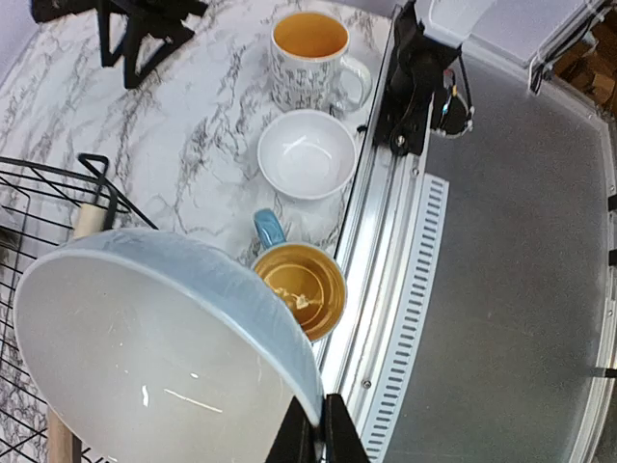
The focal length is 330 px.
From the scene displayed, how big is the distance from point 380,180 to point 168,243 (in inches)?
14.11

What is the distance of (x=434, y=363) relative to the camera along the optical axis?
36.9cm

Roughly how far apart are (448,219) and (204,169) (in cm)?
32.3

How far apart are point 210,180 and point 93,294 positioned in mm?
299

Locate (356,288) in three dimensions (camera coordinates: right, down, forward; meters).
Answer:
(0.049, 0.059, 0.379)

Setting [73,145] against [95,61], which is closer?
[73,145]

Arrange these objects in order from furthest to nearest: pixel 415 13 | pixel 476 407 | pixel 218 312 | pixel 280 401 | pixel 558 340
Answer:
pixel 558 340, pixel 476 407, pixel 415 13, pixel 280 401, pixel 218 312

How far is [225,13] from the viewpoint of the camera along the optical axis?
17.62 inches

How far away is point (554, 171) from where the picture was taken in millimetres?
448

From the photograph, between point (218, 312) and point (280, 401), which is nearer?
point (218, 312)

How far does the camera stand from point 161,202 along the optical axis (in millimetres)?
377

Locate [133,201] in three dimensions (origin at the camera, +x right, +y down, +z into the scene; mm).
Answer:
(-232, -48, 374)

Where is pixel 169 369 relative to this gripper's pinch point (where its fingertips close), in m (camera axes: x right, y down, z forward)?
(-0.068, 0.008, 0.039)

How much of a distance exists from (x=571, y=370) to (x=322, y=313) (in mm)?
452

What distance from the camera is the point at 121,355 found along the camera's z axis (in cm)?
12.3

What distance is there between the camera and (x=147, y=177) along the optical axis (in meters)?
0.381

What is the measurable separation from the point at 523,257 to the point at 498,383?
18.5 centimetres

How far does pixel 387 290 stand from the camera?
381 mm

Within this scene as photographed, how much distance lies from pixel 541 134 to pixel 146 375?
633mm

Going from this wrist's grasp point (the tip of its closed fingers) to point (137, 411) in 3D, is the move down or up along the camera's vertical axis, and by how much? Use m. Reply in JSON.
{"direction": "down", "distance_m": 0.027}

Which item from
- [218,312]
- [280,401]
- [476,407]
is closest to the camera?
[218,312]

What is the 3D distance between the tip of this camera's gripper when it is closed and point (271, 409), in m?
0.036

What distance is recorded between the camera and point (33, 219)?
1.156 ft

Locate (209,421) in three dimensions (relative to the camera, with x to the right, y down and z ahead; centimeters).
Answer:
(-4.8, 8.3, 12.7)

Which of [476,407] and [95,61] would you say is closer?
[476,407]

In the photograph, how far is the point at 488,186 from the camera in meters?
0.425

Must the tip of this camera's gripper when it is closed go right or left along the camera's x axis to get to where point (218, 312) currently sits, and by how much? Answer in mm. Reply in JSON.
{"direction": "left", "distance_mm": 21}
